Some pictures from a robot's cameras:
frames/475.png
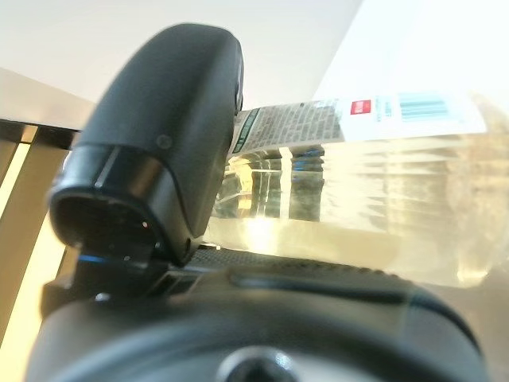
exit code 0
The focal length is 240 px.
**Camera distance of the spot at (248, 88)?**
388 millimeters

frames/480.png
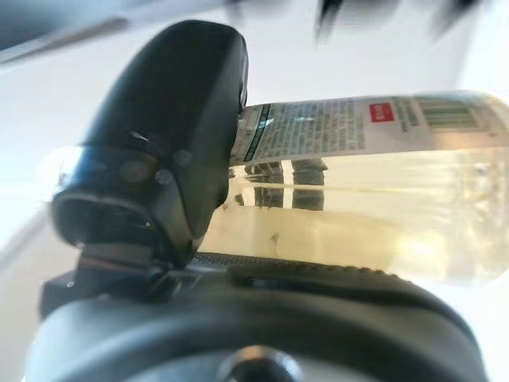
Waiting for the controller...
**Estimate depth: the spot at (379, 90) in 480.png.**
272 millimeters

